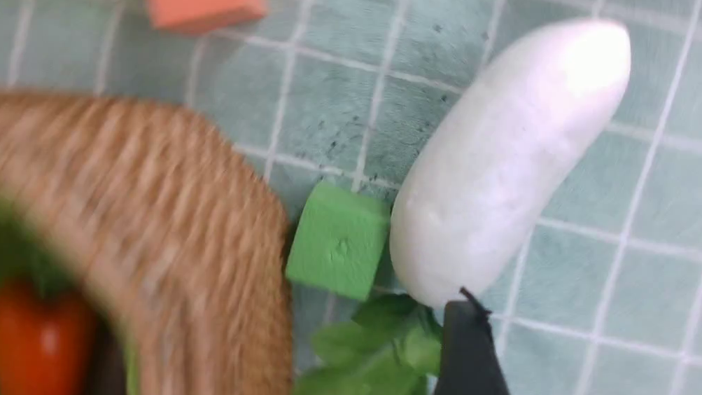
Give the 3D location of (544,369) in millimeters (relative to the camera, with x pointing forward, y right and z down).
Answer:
(287, 88, 78)

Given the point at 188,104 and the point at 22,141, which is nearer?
the point at 22,141

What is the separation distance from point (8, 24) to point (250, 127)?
0.115 meters

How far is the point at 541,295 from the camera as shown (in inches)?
11.05

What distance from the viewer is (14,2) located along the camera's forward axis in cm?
28.0

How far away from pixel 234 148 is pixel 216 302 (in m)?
0.111

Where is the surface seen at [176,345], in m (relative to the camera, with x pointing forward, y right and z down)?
(0.168, -0.046, 0.039)

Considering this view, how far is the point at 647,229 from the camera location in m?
0.271

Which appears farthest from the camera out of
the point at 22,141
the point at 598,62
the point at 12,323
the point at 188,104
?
the point at 188,104

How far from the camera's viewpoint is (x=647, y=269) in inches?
10.78

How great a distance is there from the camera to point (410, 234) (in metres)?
0.220

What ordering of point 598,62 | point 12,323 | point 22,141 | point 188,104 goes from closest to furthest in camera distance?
1. point 22,141
2. point 598,62
3. point 12,323
4. point 188,104

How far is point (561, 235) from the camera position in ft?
0.901

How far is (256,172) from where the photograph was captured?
0.923 ft

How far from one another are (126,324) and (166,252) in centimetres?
2.1

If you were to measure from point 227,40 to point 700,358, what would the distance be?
0.250 m

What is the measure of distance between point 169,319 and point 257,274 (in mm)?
58

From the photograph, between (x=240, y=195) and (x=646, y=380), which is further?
(x=646, y=380)

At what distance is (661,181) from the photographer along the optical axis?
0.876ft

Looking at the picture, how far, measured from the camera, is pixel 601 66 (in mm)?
208

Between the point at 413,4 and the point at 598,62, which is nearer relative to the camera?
the point at 598,62

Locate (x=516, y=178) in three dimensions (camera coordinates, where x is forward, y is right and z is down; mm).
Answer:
(210, 55, -6)

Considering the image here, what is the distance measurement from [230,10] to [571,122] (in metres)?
0.131
